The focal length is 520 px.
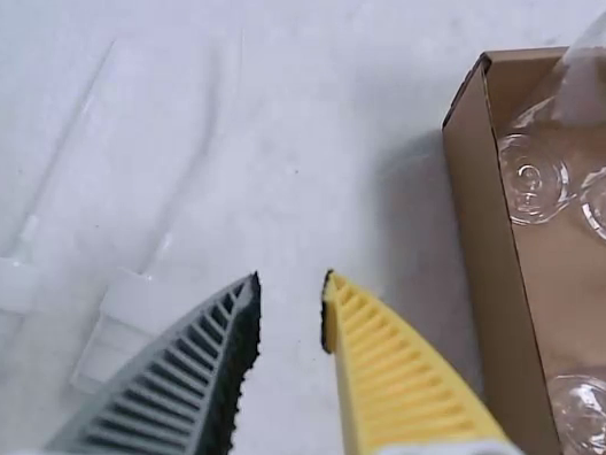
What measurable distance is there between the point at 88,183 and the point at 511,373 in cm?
17.4

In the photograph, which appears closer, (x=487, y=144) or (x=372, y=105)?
(x=487, y=144)

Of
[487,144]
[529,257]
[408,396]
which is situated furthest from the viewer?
[529,257]

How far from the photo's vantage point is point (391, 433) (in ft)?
0.268

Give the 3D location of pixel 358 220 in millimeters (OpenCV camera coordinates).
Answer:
(23, -3, 213)

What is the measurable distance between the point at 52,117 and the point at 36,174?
0.088ft

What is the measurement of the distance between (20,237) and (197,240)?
6.9 centimetres

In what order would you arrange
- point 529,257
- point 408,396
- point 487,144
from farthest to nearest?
1. point 529,257
2. point 487,144
3. point 408,396

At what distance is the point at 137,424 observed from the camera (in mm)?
82

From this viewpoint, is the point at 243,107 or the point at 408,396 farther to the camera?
the point at 243,107

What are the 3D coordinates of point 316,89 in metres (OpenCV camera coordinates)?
(0.006, -0.063, 0.234)

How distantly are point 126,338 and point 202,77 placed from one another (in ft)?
0.391

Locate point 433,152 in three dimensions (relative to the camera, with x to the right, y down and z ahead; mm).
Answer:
(57, -33, 225)

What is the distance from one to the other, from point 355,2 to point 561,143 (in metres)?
0.116

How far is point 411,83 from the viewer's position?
23.7 cm

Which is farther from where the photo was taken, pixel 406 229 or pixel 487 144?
pixel 406 229

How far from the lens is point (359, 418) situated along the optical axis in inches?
3.36

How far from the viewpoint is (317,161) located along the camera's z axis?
22.2 centimetres

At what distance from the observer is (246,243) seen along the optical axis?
208 mm

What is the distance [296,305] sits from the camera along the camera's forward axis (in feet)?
0.659

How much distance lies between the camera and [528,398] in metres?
0.156

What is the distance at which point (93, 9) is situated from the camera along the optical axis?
24.3cm

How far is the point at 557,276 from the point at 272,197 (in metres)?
0.118
